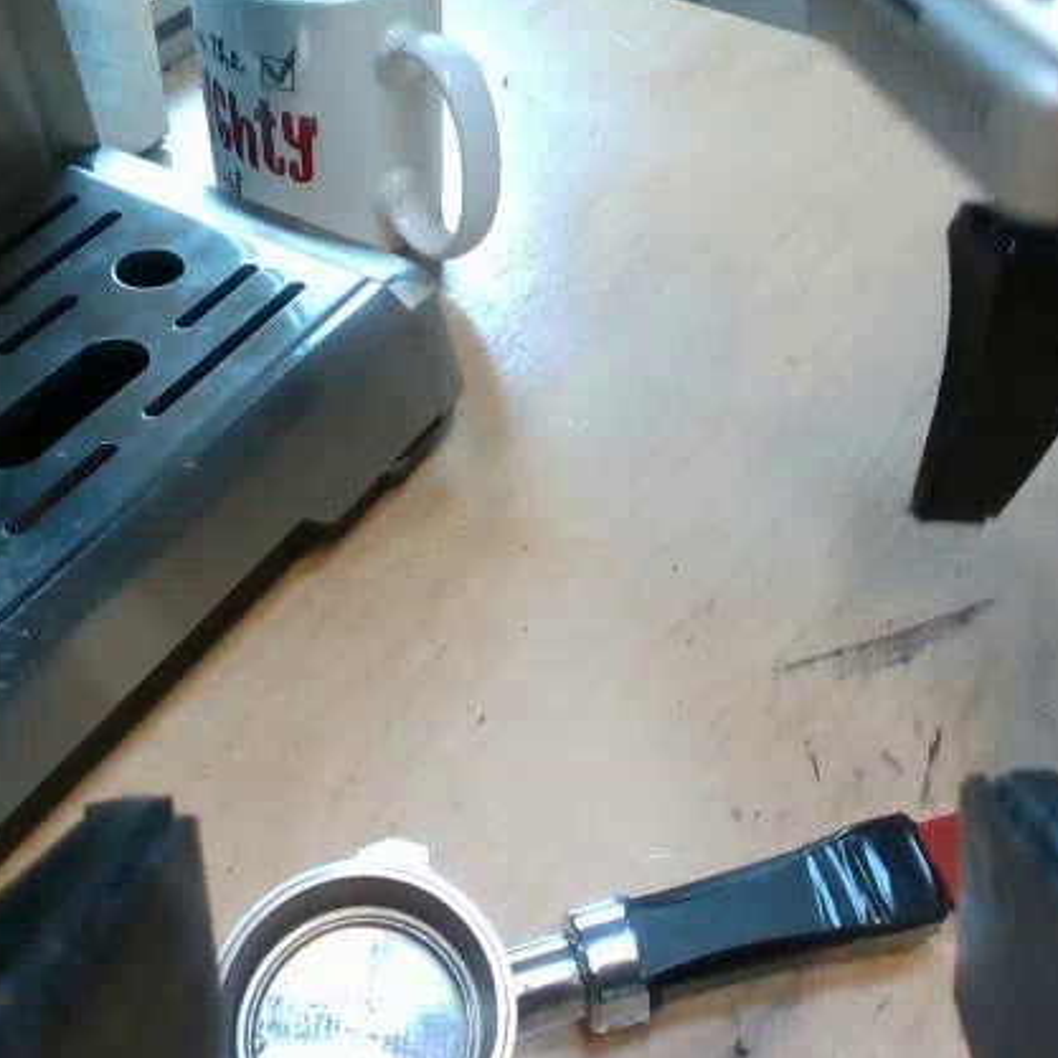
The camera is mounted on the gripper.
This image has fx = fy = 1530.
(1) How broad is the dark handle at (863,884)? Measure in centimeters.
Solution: 2.1 cm
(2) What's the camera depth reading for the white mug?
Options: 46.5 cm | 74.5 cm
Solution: 46.5 cm
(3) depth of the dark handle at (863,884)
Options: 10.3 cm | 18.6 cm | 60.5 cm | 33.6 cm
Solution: 33.6 cm
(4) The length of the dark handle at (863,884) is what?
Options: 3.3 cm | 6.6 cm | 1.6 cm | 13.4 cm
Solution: 6.6 cm
